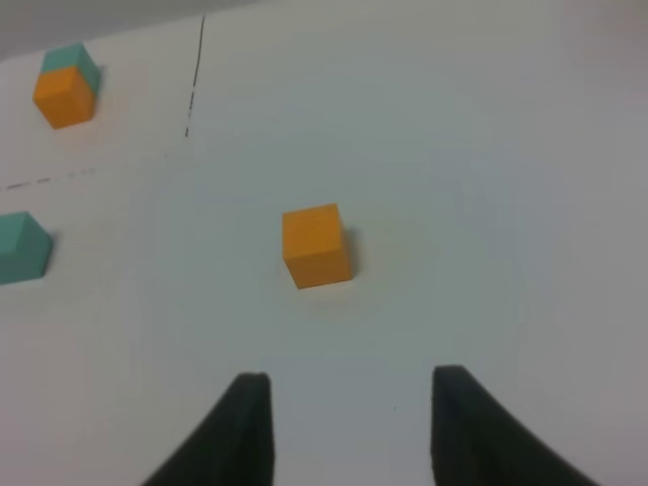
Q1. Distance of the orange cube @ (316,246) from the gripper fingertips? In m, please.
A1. 0.291

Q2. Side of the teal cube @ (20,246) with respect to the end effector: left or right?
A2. left

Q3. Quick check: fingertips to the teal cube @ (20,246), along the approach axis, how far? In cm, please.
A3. 35.1

